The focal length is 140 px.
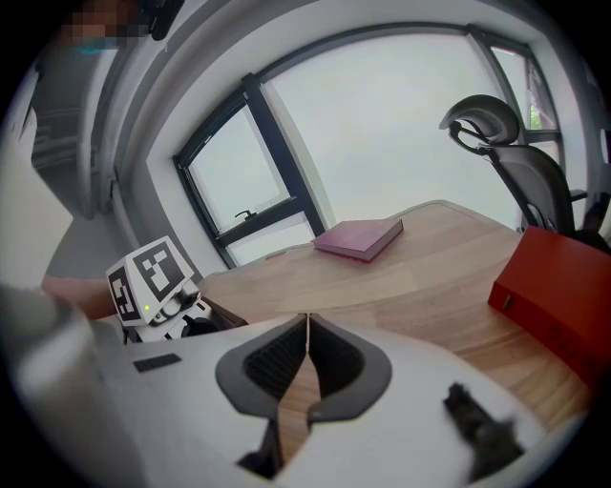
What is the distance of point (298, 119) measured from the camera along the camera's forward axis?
0.71m

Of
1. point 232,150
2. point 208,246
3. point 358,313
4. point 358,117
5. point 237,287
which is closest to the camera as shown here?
point 358,313

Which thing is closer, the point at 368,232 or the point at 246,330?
the point at 246,330

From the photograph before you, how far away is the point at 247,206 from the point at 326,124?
30.68 inches

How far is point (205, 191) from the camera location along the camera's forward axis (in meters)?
1.05

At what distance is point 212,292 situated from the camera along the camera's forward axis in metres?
0.56

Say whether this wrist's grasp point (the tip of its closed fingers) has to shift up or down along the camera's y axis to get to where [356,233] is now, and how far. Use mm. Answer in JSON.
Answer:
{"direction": "up", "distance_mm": 82}

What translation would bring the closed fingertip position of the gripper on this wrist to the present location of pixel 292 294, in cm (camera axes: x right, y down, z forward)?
(-2.8, 6.1, 20.6)

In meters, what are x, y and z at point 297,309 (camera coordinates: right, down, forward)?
(-0.021, 0.126, 0.260)

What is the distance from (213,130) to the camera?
2.485 ft

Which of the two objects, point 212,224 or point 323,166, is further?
point 212,224

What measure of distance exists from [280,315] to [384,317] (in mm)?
188

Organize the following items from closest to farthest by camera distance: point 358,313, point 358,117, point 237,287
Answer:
point 358,313 → point 237,287 → point 358,117

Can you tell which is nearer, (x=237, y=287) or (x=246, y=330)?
(x=246, y=330)

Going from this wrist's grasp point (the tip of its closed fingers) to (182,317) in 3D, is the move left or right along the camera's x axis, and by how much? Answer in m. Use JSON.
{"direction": "left", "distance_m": 0.156}

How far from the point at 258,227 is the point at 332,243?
0.79 m

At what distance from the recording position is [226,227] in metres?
1.17

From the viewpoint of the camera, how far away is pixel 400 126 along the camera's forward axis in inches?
23.28

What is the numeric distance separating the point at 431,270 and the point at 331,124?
88.3cm

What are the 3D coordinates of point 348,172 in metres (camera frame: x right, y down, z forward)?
(0.240, -0.418, 0.786)

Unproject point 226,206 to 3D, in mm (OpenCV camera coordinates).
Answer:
(-671, -306, 1073)

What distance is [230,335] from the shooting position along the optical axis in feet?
0.21

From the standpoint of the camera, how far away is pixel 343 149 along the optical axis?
2.406 ft

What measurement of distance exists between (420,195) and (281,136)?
2.916 ft

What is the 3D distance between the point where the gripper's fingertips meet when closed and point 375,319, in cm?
12.8

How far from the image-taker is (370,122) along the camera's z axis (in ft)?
2.06

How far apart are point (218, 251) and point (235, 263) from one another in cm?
20.0
